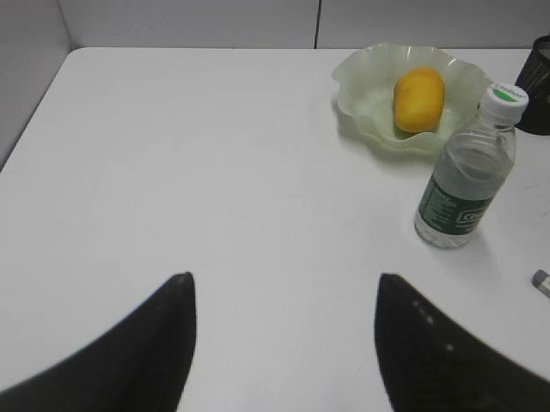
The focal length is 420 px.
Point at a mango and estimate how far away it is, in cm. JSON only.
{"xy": [418, 99], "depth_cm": 52.6}
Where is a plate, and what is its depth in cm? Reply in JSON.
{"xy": [362, 86], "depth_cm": 58.8}
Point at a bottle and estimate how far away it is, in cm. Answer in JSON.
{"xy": [463, 189], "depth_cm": 36.8}
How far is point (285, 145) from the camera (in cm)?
52.8
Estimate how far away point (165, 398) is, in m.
0.09
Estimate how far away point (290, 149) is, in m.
0.52
